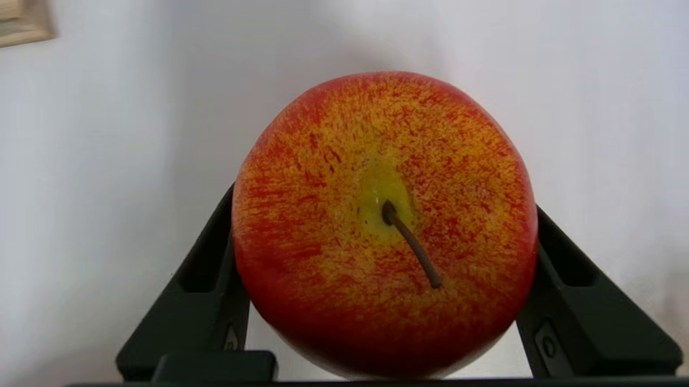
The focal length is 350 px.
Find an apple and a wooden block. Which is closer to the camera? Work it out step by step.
Apple: at (384, 137), depth ≈ 7.4 cm
Wooden block: at (25, 28), depth ≈ 13.4 cm
Comparison: 7.4 < 13.4
Closer: apple
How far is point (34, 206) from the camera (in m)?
0.13
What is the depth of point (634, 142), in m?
0.16
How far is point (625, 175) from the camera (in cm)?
15.5
